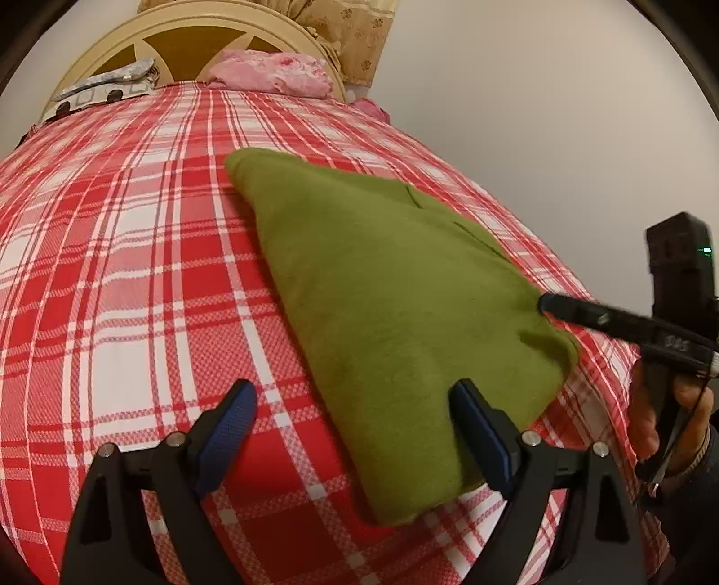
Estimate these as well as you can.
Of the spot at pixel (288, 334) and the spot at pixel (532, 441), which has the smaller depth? the spot at pixel (532, 441)
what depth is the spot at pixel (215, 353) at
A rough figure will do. 0.13 meters
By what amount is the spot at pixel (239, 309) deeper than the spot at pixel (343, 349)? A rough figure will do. 0.04 meters
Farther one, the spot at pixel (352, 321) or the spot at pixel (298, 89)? the spot at pixel (298, 89)
